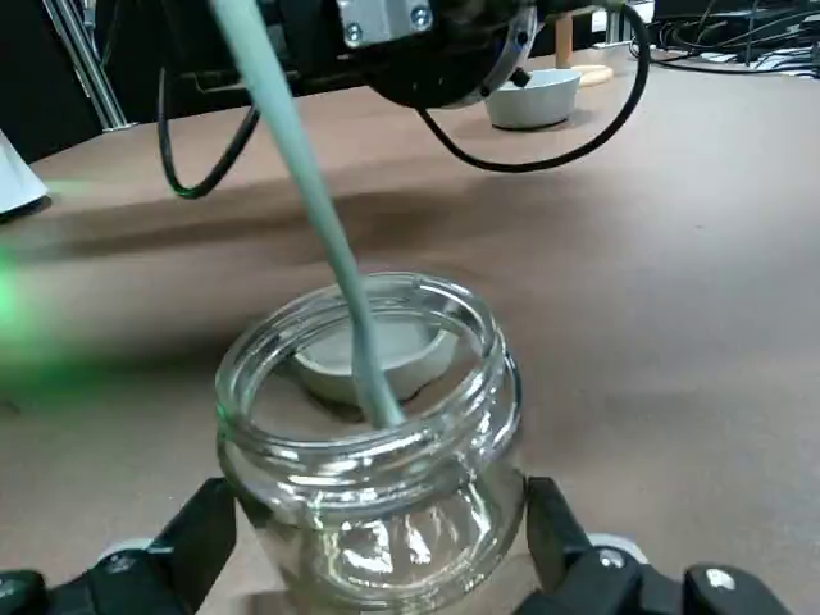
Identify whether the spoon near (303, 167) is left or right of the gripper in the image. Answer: Going by the photo, left.
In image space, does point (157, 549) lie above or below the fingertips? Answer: In the photo, point (157, 549) is below the fingertips.
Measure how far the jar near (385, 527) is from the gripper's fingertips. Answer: Roughly 39 millimeters.
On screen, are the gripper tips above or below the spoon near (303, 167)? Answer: The gripper tips appear below the spoon near (303, 167) in the photo.
